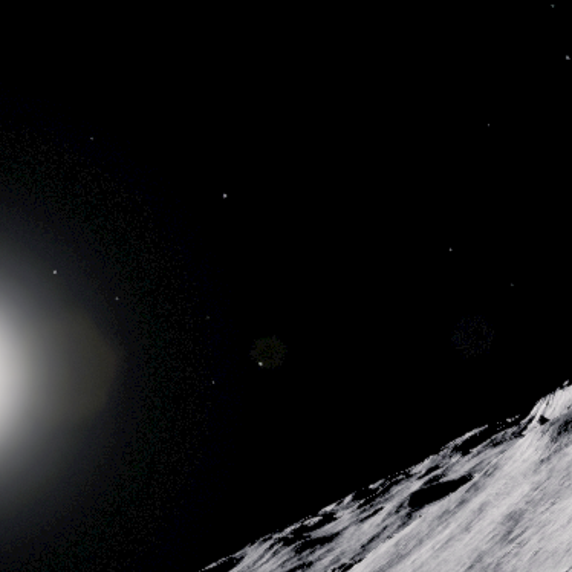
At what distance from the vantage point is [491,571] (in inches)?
1553

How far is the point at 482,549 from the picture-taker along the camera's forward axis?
158 feet

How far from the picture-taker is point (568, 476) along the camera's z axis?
180ft

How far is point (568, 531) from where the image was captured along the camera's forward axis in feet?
119

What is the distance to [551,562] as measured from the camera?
32.6 metres

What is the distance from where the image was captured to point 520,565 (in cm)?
3614
